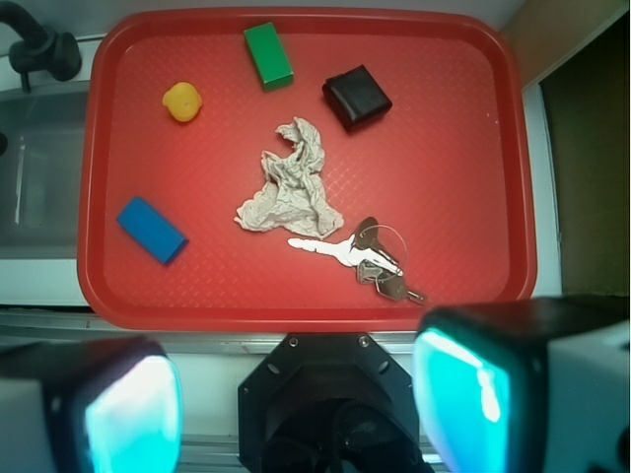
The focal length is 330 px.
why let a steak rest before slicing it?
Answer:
Resting helps the meat hold on to its juices when it's cut.
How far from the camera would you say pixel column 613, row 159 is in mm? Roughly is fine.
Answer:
238 millimeters
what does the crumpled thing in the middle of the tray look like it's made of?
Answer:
It looks like thin, wrinkled paper, such as a tissue or paper towel.
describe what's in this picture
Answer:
A red tray by a sink holds a green block, a blue block, a small yellow toy, a dark square object, a crumpled paper and a bunch of keys, with gripper parts along the bottom edge.
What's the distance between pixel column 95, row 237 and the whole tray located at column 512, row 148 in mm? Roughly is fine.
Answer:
388 millimeters
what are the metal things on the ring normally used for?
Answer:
They are keys, normally used to open and close locks.
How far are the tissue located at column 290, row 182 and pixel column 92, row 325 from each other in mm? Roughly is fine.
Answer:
223 millimeters
